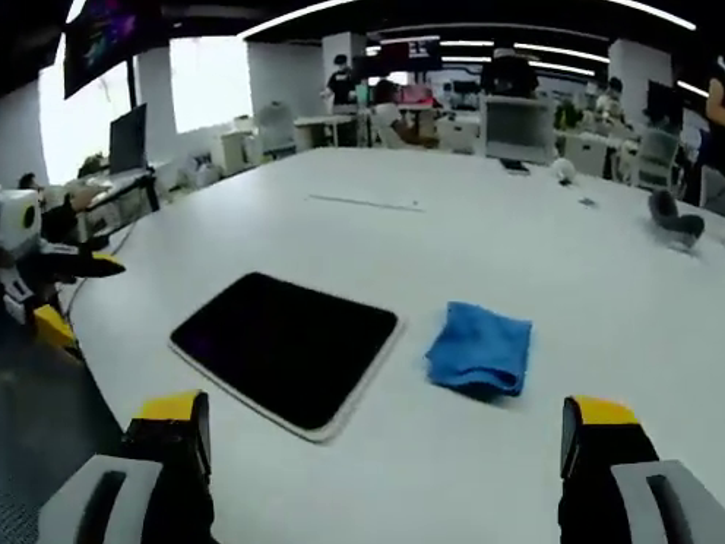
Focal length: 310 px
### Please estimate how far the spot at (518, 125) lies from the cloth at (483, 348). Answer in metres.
Straight line: 1.757 metres.

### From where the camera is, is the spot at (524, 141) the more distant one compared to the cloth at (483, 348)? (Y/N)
Y

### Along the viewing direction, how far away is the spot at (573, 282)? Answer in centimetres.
Depth: 34.2 centimetres.

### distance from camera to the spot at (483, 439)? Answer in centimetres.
Somewhere near 19.4 centimetres.

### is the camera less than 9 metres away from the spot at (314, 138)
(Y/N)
Y

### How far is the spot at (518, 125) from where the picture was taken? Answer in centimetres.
Around 150.4 centimetres.

